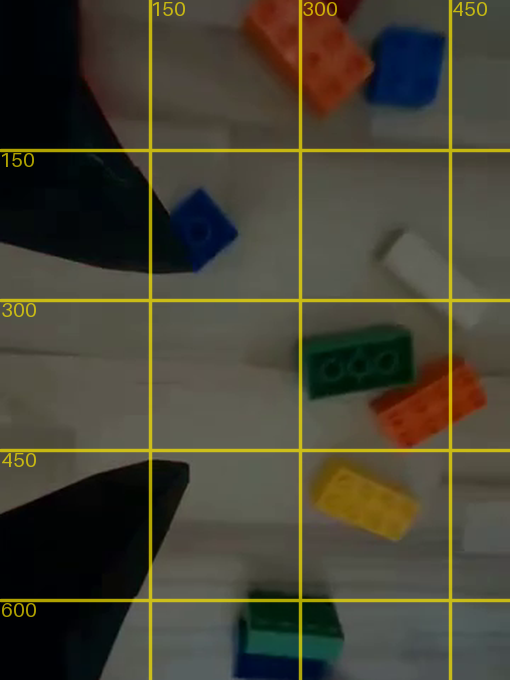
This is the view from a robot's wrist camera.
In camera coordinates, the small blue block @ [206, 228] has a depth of 239mm.
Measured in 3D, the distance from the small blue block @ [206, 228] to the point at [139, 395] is 112mm.
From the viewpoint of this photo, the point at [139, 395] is 284mm away.
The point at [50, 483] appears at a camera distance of 295mm.
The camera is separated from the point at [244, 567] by 323mm.
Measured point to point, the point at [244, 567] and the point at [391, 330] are 193mm apart.
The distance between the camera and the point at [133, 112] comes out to 241mm.
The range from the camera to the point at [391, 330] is 268mm.
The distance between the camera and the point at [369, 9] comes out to 237mm.
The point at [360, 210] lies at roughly 264mm from the camera.
